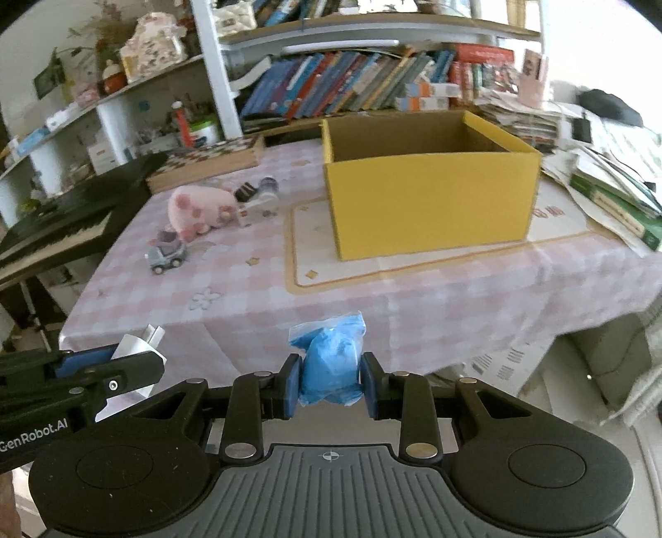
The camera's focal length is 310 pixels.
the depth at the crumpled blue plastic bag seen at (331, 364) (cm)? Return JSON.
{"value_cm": 13.4}
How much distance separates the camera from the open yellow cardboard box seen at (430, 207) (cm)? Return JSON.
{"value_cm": 30.5}
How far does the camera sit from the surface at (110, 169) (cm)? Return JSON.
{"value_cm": 74.3}
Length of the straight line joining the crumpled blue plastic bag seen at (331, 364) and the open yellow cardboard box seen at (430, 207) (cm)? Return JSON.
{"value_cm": 23.1}
